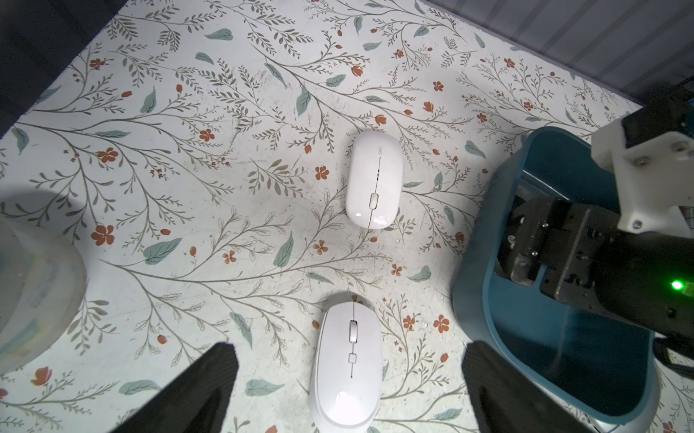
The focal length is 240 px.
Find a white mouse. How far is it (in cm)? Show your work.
Position in the image: (348, 367)
Edges: (314, 365), (381, 371)
Apparent size = √((381 − 314)² + (371 − 365)²) = 67 px
Real size ≈ 5.8 cm
Depth = focal length × real size / apparent size = 240 × 5.8 / 67 = 20.8 cm
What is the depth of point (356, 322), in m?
0.22
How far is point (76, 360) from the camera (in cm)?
19.1
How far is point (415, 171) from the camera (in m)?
0.30
